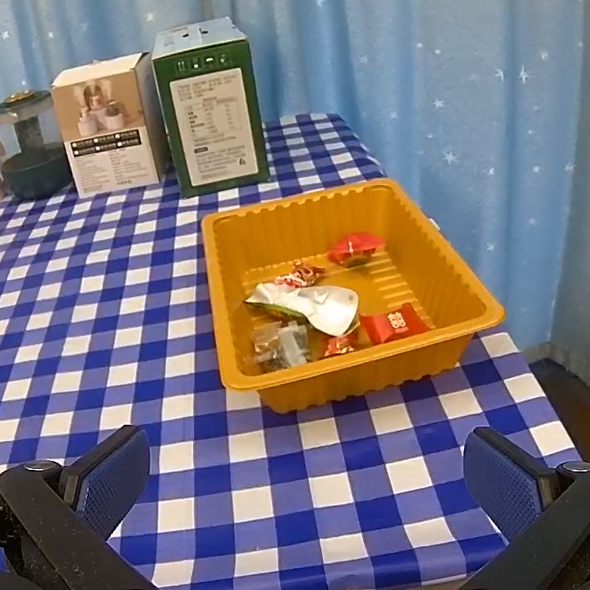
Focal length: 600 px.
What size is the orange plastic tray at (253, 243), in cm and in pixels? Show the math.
Physical size ≈ 21.3 cm
Opposite edges: (213, 321), (467, 265)
Size in the image = sqrt((467 - 213)^2 + (321 - 265)^2) = 260 px
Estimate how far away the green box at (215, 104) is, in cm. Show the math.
Physical size ≈ 12.4 cm
Opposite edges: (163, 115), (257, 97)
Size in the image = sqrt((257 - 163)^2 + (115 - 97)^2) = 96 px
Depth = focal length * physical size / size in the image = 600 * 12.4 / 96 = 77.5 cm
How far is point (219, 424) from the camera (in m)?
0.459
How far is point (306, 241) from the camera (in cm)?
63.3
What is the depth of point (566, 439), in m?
0.400
